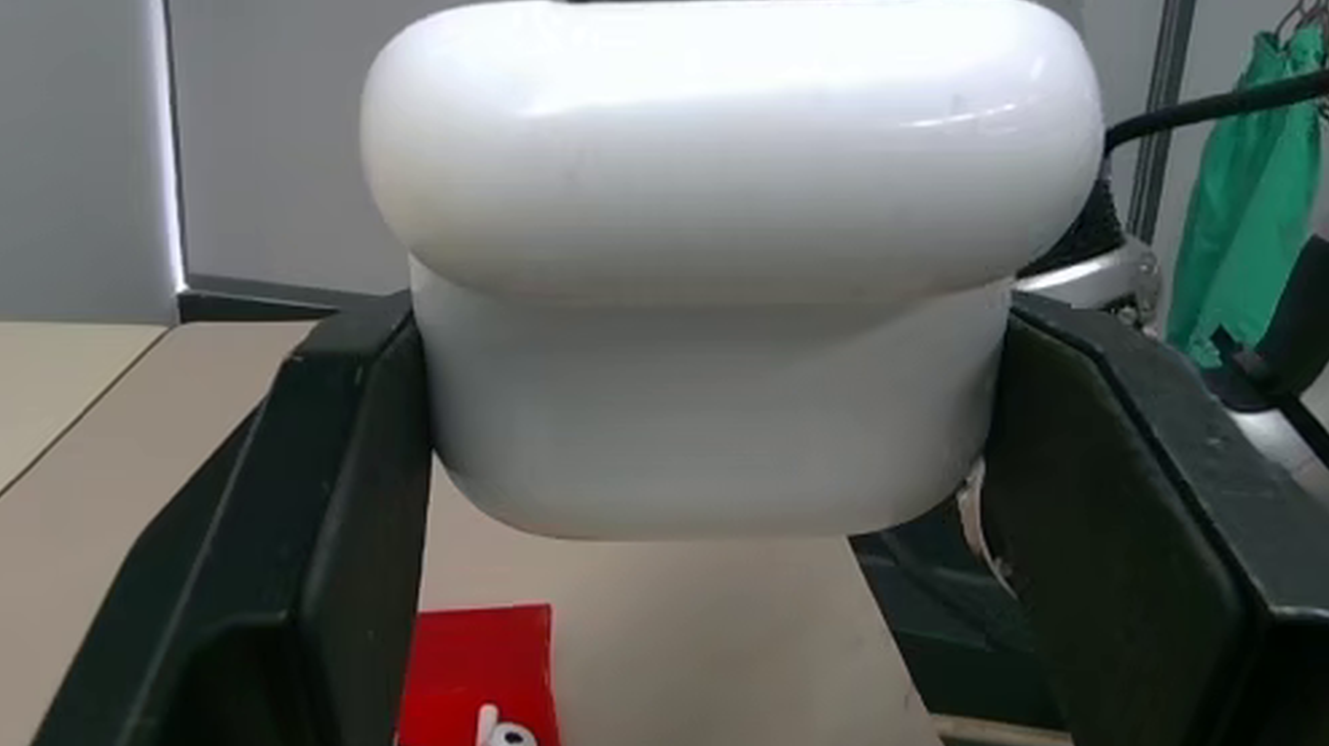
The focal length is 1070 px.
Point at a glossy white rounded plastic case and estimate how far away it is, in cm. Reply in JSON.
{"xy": [715, 237], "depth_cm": 7.1}
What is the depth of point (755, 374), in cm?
8.5
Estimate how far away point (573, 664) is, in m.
0.363
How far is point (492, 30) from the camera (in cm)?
7.5
